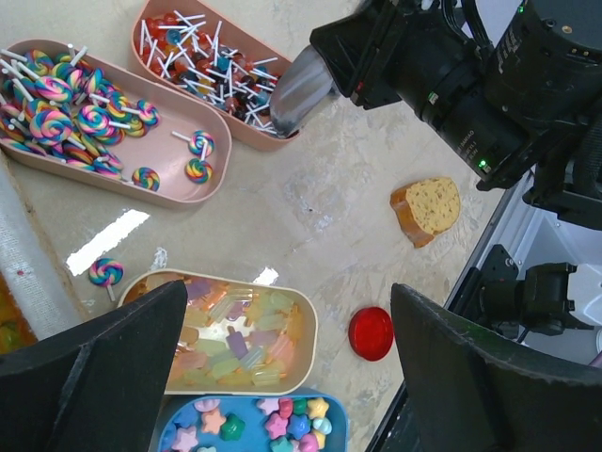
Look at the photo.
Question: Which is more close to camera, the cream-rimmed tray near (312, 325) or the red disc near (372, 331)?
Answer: cream-rimmed tray

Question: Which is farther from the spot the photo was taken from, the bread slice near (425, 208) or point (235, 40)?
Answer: bread slice near (425, 208)

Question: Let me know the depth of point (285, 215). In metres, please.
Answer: 0.427

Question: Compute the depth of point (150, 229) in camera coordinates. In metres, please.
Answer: 0.351

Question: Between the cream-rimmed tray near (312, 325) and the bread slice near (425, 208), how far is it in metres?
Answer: 0.246

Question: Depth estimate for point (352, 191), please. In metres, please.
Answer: 0.483

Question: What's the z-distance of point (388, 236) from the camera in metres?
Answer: 0.504

